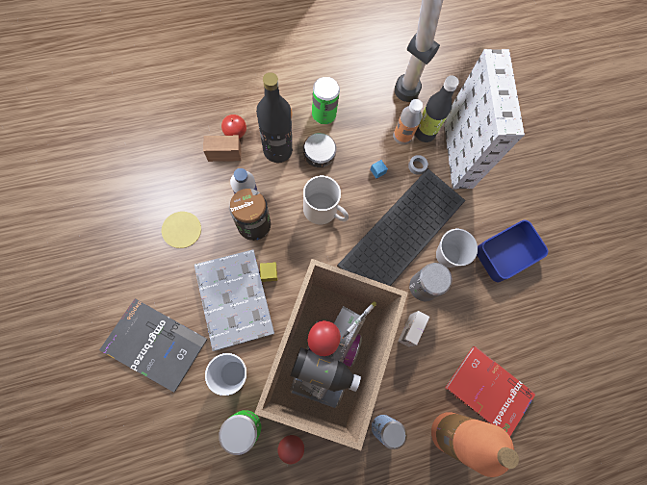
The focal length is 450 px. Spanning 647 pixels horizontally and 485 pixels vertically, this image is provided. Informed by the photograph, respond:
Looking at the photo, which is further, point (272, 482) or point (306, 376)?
point (272, 482)

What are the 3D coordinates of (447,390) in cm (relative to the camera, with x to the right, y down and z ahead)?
(29.1, 34.6, 104.9)

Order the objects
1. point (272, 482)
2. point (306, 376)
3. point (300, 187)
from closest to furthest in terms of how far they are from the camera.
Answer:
point (306, 376) < point (272, 482) < point (300, 187)

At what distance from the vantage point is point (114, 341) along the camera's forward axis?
1.037m

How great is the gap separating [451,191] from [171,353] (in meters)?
0.781

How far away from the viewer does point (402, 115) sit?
3.646ft

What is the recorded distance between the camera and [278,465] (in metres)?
0.993

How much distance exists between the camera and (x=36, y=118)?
3.870ft

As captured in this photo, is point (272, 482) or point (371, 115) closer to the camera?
point (272, 482)

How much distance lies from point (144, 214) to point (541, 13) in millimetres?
1288

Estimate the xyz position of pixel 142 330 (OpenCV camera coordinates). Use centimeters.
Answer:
(-40.4, 19.8, 104.6)

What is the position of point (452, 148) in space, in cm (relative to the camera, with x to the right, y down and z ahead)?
(34.0, -24.7, 117.9)

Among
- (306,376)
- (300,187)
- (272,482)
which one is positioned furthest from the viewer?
(300,187)

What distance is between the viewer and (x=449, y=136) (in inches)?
47.18

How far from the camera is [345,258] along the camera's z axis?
1.107 meters

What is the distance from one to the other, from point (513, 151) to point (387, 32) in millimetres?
500

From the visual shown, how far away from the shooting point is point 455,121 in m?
1.144

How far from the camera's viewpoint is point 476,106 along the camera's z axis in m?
1.013

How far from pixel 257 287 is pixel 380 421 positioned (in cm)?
40.6

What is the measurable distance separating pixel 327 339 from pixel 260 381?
271 millimetres

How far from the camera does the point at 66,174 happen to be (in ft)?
3.756

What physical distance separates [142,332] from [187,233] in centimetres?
24.7

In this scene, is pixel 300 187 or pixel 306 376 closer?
pixel 306 376
